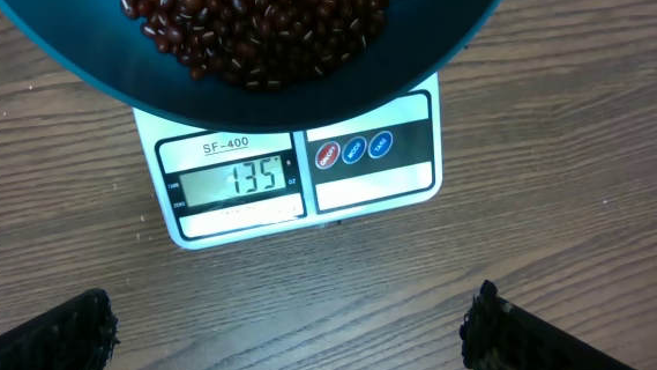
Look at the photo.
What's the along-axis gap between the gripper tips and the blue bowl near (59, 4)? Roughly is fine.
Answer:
The blue bowl near (59, 4): 6 cm.
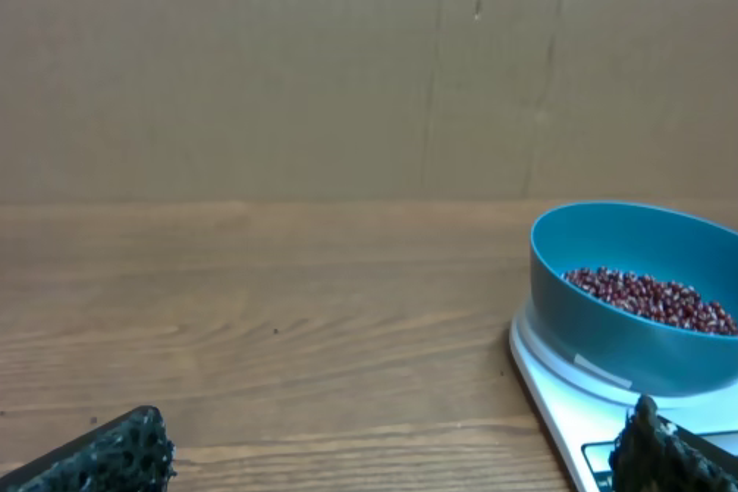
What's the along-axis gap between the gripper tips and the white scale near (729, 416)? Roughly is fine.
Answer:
The white scale near (729, 416): 16 cm.
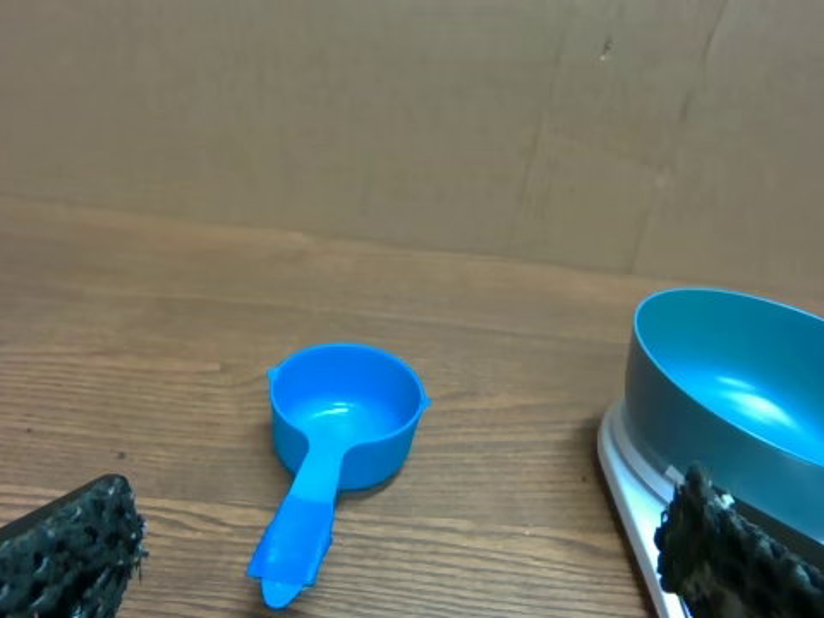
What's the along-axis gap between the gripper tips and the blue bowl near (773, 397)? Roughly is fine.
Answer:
The blue bowl near (773, 397): 23 cm.
